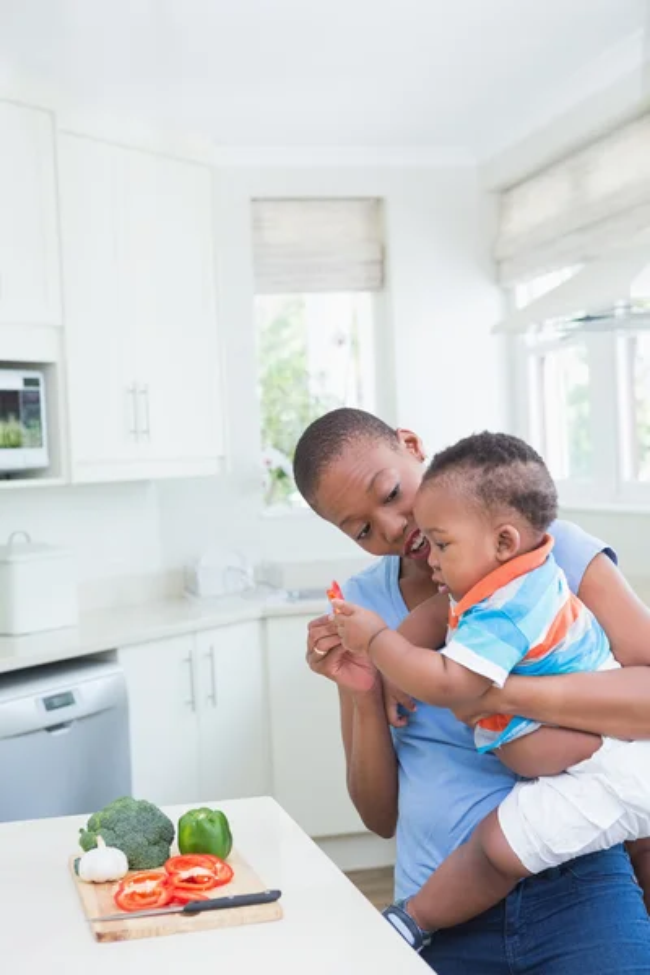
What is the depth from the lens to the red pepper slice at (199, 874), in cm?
138.3
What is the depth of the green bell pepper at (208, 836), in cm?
148.5
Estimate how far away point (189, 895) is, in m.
1.354
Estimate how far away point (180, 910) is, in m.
1.326
